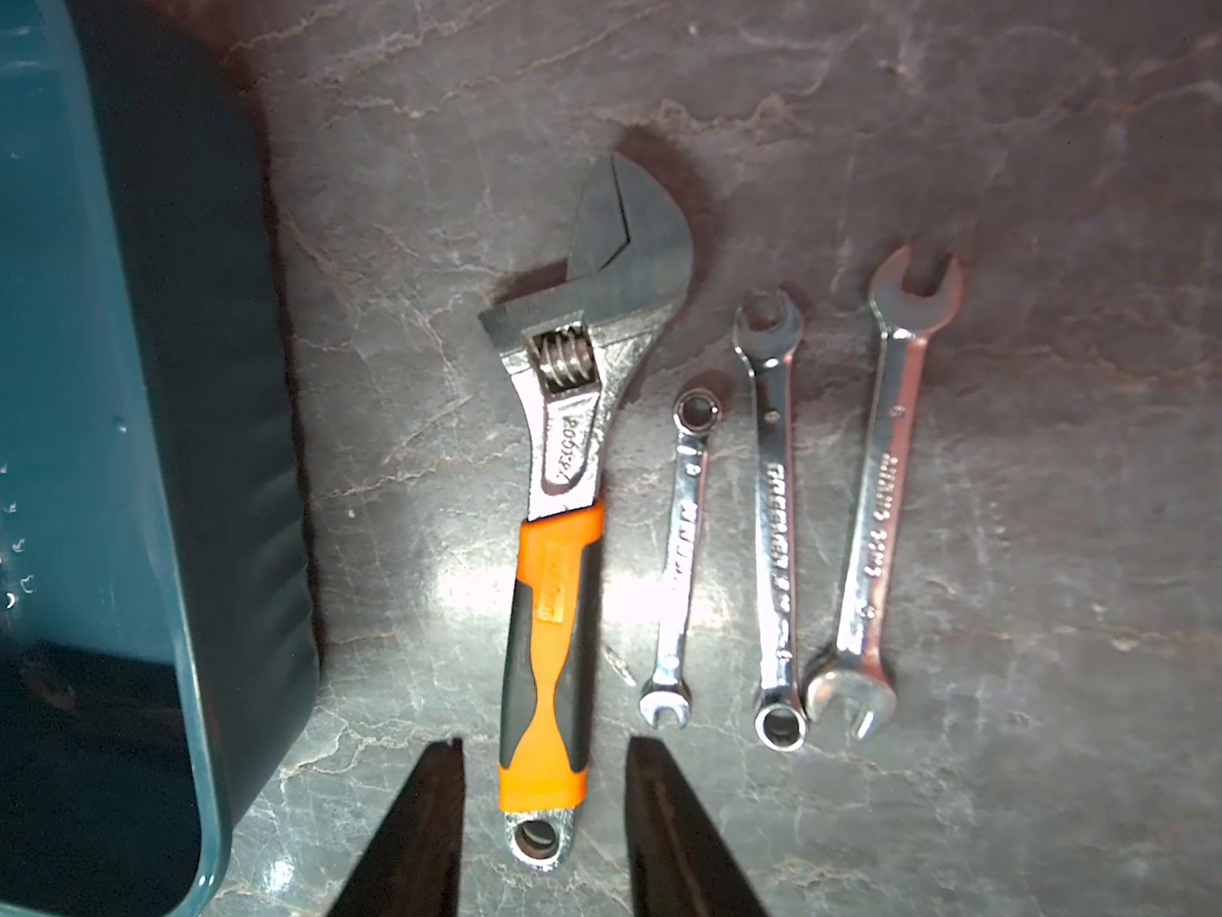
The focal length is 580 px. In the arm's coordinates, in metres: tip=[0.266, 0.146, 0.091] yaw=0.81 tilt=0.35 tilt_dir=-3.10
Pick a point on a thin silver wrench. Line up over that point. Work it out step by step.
Thin silver wrench: at (766, 347)
Going straight down, the gripper lands at: (611, 570)
Offset right in the picture ≈ 0.038 m
Offset up in the picture ≈ 0.062 m
Picture right, in the arm's axes = (cos(yaw), sin(yaw)) = (cos(0.81), sin(0.81)) = (0.689, 0.724)
Picture up, in the arm's axes = (-sin(yaw), cos(yaw)) = (-0.724, 0.689)
Move = offset right × picture right + offset up × picture up = 0.038 × (0.689, 0.724) + 0.062 × (-0.724, 0.689) = (-0.019, 0.070) m
Goal = tip + move = (0.266, 0.146) + (-0.019, 0.070) = (0.247, 0.216) m
Length of the move = √((-0.019)² + 0.070²) = 0.073 m
Already lined up (within 0.02 m)? 0.073 ≥ 0.02, so no
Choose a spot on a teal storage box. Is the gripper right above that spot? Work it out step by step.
Teal storage box: at (17, 598)
Going straight down, the gripper lands at: (611, 570)
Offset right in the picture ≈ -0.228 m
Offset up in the picture ≈ -0.032 m
Picture right, in the arm's axes = (cos(yaw), sin(yaw)) = (cos(0.81), sin(0.81)) = (0.689, 0.724)
Picture up, in the arm's axes = (-sin(yaw), cos(yaw)) = (-0.724, 0.689)
Move = offset right × picture right + offset up × picture up = -0.228 × (0.689, 0.724) + (-0.032) × (-0.724, 0.689) = (-0.134, -0.187) m
Goal = tip + move = (0.266, 0.146) + (-0.134, -0.187) = (0.132, -0.041) m
Length of the move = √((-0.134)² + (-0.187)²) = 0.230 m
Lined up (within 0.02 m)? 0.230 ≥ 0.02, so no
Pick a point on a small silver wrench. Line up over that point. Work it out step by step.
Small silver wrench: at (851, 677)
Going straight down, the gripper lands at: (611, 570)
Offset right in the picture ≈ 0.067 m
Offset up in the picture ≈ -0.021 m
Picture right, in the arm's axes = (cos(yaw), sin(yaw)) = (cos(0.81), sin(0.81)) = (0.689, 0.724)
Picture up, in the arm's axes = (-sin(yaw), cos(yaw)) = (-0.724, 0.689)
Move = offset right × picture right + offset up × picture up = 0.067 × (0.689, 0.724) + (-0.021) × (-0.724, 0.689) = (0.061, 0.034) m
Goal = tip + move = (0.266, 0.146) + (0.061, 0.034) = (0.327, 0.180) m
Length of the move = √(0.061² + 0.034²) = 0.070 m
Already lined up (within 0.02 m)? 0.070 ≥ 0.02, so no
